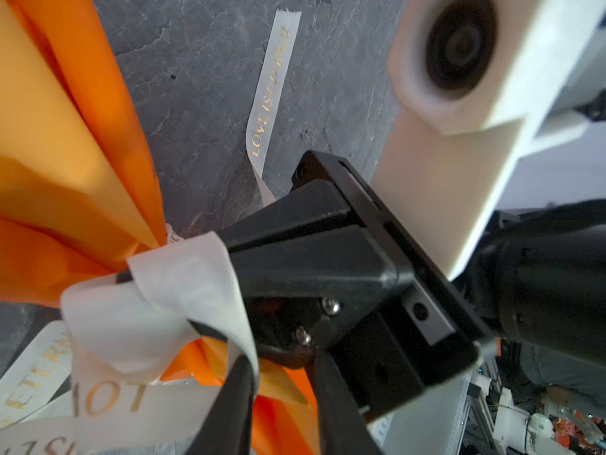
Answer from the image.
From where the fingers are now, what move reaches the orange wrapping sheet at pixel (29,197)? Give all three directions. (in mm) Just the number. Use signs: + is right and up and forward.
(-84, 53, 24)
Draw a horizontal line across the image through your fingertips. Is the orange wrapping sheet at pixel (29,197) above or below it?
above
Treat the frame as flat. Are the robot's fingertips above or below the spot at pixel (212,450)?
above
